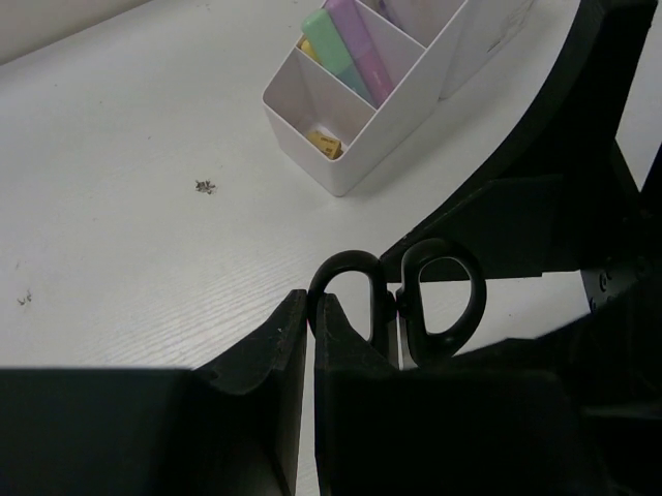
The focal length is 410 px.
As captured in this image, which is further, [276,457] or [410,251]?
[410,251]

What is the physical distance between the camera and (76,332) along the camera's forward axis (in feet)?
1.194

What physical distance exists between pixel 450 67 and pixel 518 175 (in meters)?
0.269

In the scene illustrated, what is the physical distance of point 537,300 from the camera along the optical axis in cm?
34.3

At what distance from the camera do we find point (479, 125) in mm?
395

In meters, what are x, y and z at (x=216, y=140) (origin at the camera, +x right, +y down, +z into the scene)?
(-0.112, -0.117, 0.411)

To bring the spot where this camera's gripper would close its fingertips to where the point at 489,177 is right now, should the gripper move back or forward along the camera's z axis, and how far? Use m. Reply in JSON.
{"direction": "back", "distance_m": 0.022}

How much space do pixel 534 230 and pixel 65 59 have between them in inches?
20.89

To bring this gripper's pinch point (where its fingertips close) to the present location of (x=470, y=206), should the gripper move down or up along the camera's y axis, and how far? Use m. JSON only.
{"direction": "up", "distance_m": 0.033}

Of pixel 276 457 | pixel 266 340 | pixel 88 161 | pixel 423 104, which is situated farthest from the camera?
pixel 88 161

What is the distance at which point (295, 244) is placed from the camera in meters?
0.373

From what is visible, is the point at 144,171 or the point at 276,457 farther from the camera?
the point at 144,171

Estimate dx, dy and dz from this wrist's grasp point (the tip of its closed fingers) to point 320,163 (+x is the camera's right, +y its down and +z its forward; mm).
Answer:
(0, -93, 189)

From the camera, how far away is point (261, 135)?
1.340ft

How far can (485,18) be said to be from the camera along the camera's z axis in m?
0.324

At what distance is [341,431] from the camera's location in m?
0.031

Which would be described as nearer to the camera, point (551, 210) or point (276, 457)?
point (276, 457)

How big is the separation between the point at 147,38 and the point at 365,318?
398mm

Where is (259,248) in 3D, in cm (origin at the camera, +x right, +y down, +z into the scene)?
(-6.3, -0.5, 37.4)

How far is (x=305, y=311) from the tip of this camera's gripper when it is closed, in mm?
25

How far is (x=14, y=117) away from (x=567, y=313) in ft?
1.927

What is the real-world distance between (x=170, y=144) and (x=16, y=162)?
0.167 m

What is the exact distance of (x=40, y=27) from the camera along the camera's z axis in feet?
1.474

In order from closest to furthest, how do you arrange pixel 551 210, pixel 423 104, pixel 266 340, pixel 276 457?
1. pixel 276 457
2. pixel 266 340
3. pixel 551 210
4. pixel 423 104

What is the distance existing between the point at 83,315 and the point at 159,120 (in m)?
0.211

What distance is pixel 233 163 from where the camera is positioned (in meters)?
0.402

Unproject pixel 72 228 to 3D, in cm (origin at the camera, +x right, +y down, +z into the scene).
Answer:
(-25.0, -2.5, 39.4)
